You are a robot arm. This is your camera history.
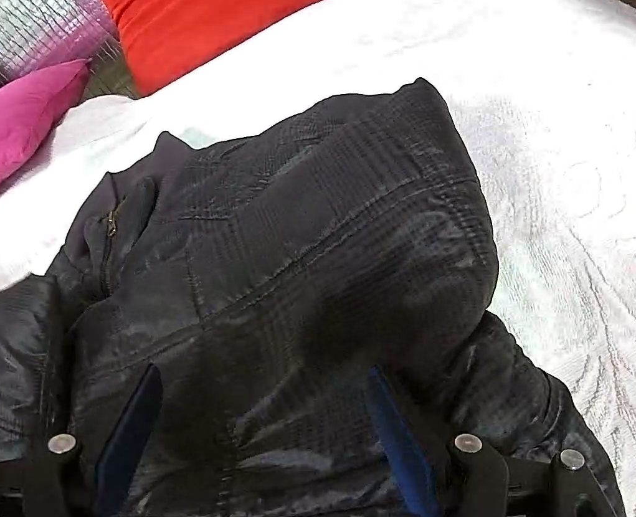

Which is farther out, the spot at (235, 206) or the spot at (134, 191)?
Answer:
the spot at (134, 191)
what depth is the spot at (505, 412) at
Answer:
10.3 centimeters
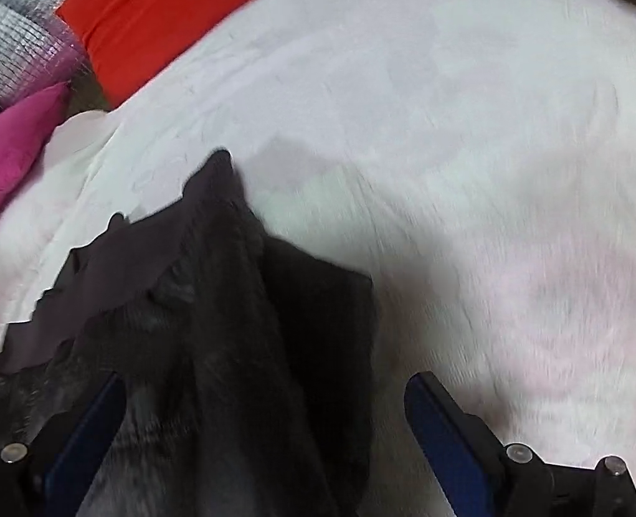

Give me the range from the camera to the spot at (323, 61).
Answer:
31.8 centimeters
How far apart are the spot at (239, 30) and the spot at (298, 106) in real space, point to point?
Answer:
28.9 centimeters
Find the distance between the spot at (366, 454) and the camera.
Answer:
15.3 centimeters
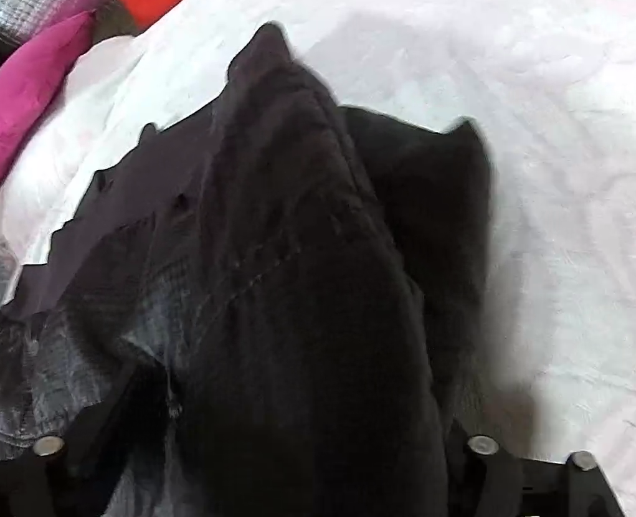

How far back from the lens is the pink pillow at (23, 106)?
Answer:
43.0 centimeters
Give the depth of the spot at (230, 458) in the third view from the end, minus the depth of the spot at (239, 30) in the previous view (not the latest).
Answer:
-34.2 centimeters
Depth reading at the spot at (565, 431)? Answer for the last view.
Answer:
10.0 centimeters
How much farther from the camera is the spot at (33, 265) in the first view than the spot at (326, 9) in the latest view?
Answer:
21.3 centimeters
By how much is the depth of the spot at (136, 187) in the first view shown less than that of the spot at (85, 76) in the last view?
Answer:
19.2 centimeters
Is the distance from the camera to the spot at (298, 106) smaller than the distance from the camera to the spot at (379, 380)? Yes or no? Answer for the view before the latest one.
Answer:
no
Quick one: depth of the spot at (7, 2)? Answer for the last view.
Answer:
56.5 centimeters
